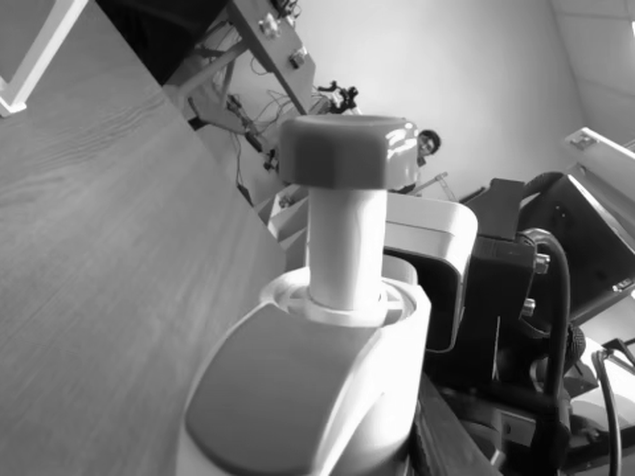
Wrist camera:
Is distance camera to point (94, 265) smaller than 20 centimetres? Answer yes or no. no
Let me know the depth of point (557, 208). 20.1 centimetres
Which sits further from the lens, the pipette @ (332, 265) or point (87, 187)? point (87, 187)
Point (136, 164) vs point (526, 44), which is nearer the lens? point (136, 164)
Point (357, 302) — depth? 7.2 centimetres
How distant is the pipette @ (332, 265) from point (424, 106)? 397.8 centimetres
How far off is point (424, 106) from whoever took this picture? 375.9 centimetres
